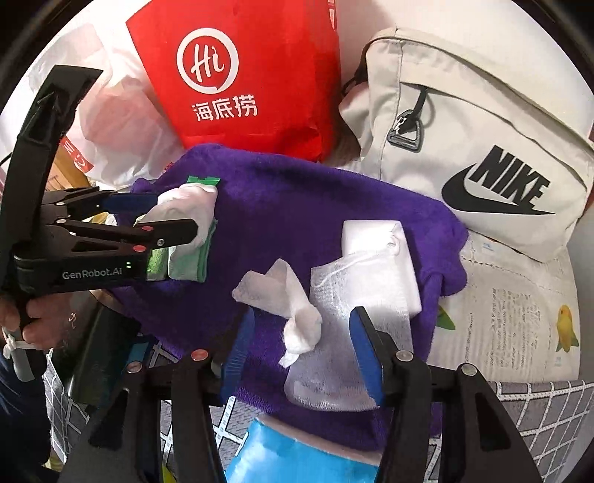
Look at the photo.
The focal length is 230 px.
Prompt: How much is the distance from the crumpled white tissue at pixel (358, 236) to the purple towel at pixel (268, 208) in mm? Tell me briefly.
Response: Around 106 mm, point to point.

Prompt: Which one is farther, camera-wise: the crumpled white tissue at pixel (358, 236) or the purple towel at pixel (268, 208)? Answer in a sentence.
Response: The purple towel is further away.

